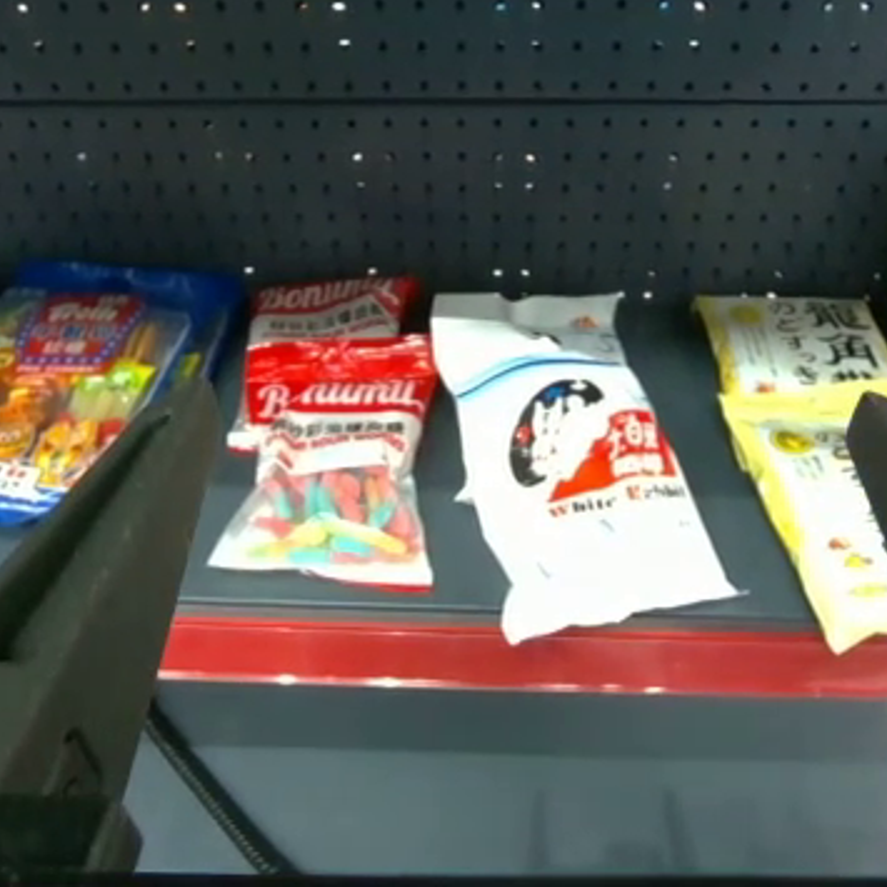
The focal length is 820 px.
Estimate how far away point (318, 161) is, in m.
0.535
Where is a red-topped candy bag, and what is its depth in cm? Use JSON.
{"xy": [326, 523], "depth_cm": 44.6}
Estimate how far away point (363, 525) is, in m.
0.448
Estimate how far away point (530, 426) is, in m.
0.454
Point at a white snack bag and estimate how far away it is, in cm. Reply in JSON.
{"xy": [593, 533], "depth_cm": 42.2}
